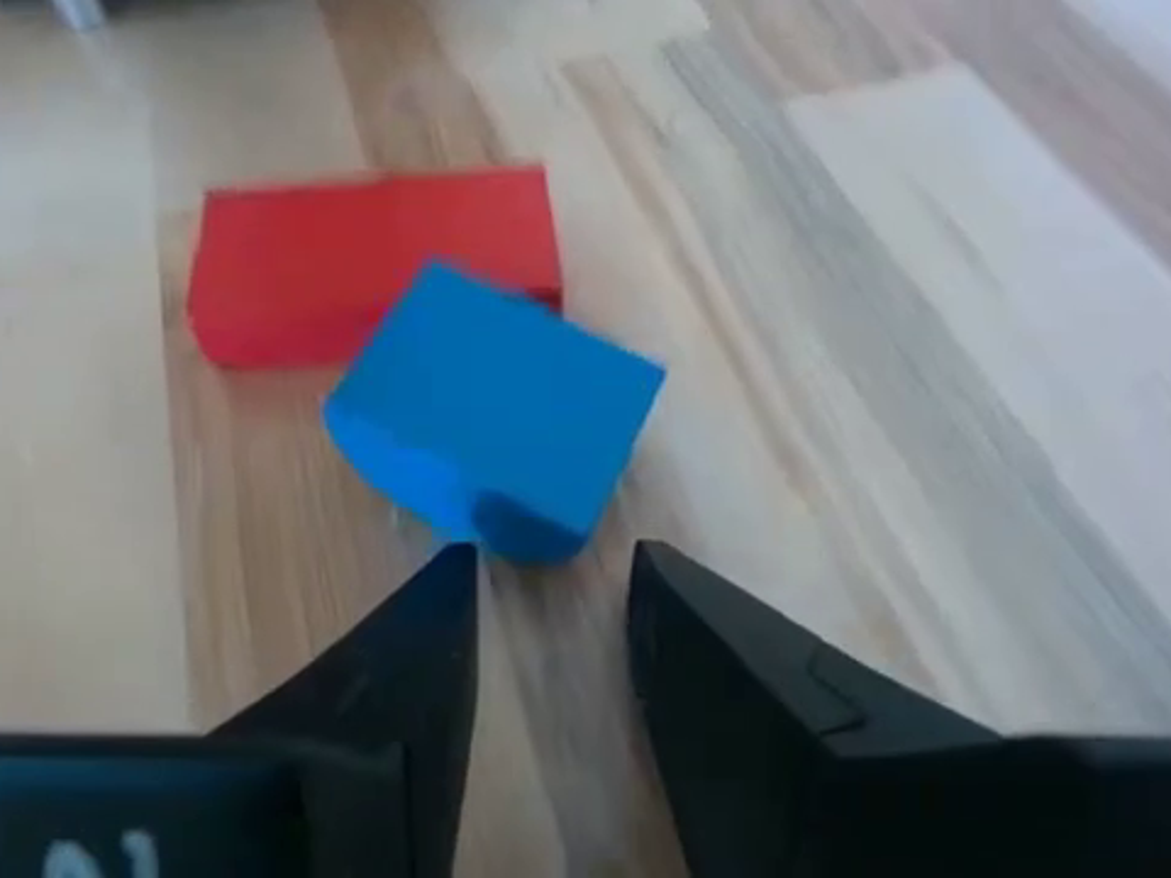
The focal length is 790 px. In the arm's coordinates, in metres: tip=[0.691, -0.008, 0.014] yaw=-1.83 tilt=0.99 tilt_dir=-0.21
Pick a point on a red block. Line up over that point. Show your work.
Red block: pixel (374, 257)
Going straight down, the gripper lands at: (558, 575)
Gap right in the image ≈ -0.024 m
Gap up in the image ≈ 0.035 m
Image right, in the arm's axes = (cos(yaw), sin(yaw)) = (cos(-1.83), sin(-1.83)) = (-0.256, -0.967)
Image up, in the arm's axes = (-sin(yaw), cos(yaw)) = (0.967, -0.256)
Move = gap right × image right + gap up × image up = -0.024 × (-0.256, -0.967) + 0.035 × (0.967, -0.256) = (0.040, 0.014) m
Target = tip + move = (0.691, -0.008) + (0.040, 0.014) = (0.731, 0.006) m
Length of the move = √(0.040² + 0.014²) = 0.042 m
Already lined up (within 0.02 m)? 0.042 ≥ 0.02, so no
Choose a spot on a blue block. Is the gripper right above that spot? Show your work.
Blue block: pixel (496, 420)
Going straight down, the gripper lands at: (558, 575)
Gap right in the image ≈ -0.007 m
Gap up in the image ≈ 0.003 m
Image right, in the arm's axes = (cos(yaw), sin(yaw)) = (cos(-1.83), sin(-1.83)) = (-0.256, -0.967)
Image up, in the arm's axes = (-sin(yaw), cos(yaw)) = (0.967, -0.256)
Move = gap right × image right + gap up × image up = -0.007 × (-0.256, -0.967) + 0.003 × (0.967, -0.256) = (0.005, 0.006) m
Target = tip + move = (0.691, -0.008) + (0.005, 0.006) = (0.696, -0.002) m
Length of the move = √(0.005² + 0.006²) = 0.008 m
Lined up (within 0.02 m)? 0.008 < 0.02, so yes
